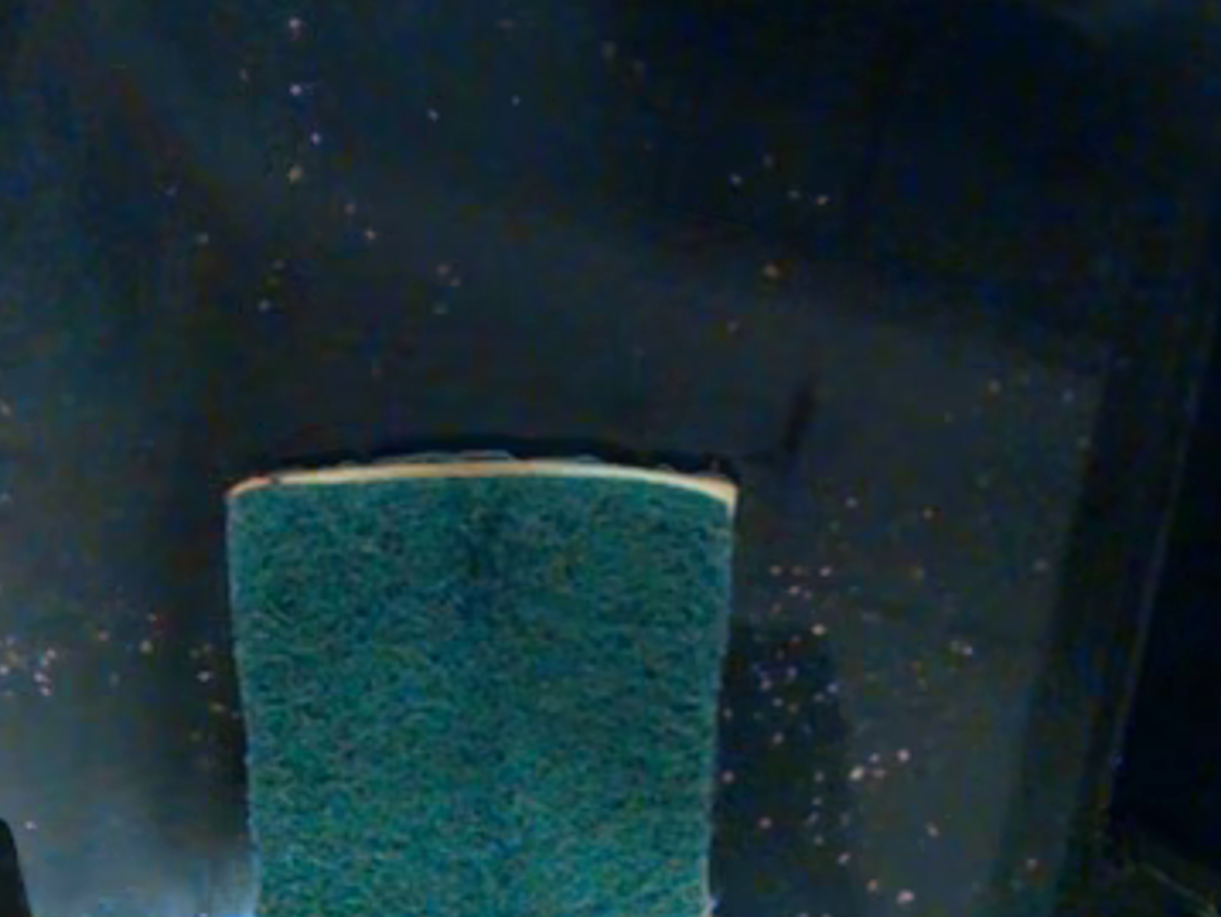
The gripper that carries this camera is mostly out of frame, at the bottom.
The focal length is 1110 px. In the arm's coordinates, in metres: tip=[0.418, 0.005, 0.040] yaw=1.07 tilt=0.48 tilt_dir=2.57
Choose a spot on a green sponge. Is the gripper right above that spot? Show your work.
Green sponge: at (479, 775)
Where the gripper would land: (524, 789)
Offset right in the picture: about -0.005 m
Offset up in the picture: about 0.002 m
Picture right, in the arm's axes = (cos(yaw), sin(yaw)) = (cos(1.07), sin(1.07)) = (0.480, 0.877)
Picture up, in the arm's axes = (-sin(yaw), cos(yaw)) = (-0.877, 0.480)
Move = offset right * picture right + offset up * picture up = -0.005 * (0.480, 0.877) + 0.002 * (-0.877, 0.480) = (-0.004, -0.003) m
Target = tip + move = (0.418, 0.005) + (-0.004, -0.003) = (0.414, 0.002) m
Length of the move = sqrt((-0.004)^2 + (-0.003)^2) = 0.005 m
Lined up (within 0.02 m)? 0.005 < 0.02, so yes
